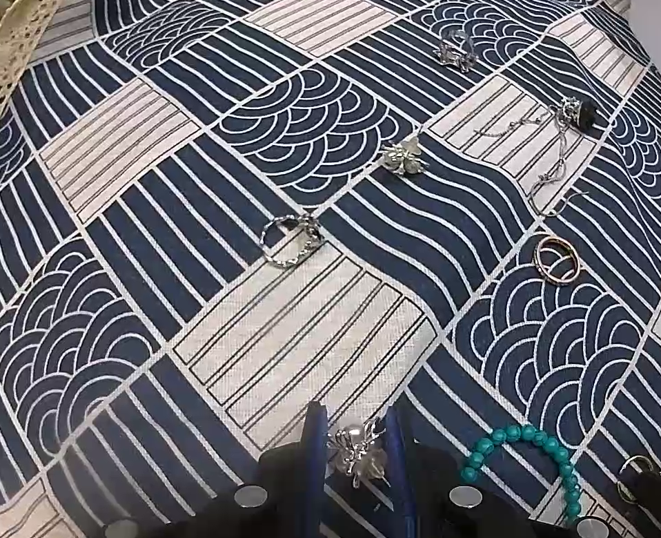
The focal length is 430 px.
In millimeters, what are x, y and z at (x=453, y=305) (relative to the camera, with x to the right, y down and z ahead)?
(46, 13, 155)

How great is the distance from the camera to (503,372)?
0.145 meters

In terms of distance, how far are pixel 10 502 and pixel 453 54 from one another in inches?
12.32

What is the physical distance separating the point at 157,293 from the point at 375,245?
87 millimetres

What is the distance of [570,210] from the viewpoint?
0.176m

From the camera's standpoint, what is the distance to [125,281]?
6.21 inches

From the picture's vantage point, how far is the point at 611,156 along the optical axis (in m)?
0.189

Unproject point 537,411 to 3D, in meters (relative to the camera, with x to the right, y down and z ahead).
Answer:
(0.077, 0.052, 0.138)

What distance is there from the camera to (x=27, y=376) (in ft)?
0.459

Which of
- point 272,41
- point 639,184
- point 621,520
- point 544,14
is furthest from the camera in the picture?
point 544,14

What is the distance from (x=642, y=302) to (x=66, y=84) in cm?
34.6

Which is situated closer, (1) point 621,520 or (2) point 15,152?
(1) point 621,520

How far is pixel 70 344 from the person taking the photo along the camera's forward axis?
0.480 feet

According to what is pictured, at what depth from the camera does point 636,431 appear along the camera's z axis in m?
0.132

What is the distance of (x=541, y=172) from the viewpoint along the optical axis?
0.185 metres

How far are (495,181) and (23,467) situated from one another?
0.237 meters

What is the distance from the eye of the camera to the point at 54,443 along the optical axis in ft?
0.422

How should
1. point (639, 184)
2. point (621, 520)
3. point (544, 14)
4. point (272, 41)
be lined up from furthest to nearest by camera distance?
1. point (544, 14)
2. point (272, 41)
3. point (639, 184)
4. point (621, 520)

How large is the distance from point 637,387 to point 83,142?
0.291 m

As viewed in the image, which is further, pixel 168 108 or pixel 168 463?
pixel 168 108

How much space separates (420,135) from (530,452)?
0.479 feet

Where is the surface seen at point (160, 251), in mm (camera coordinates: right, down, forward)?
(-69, -8, 163)
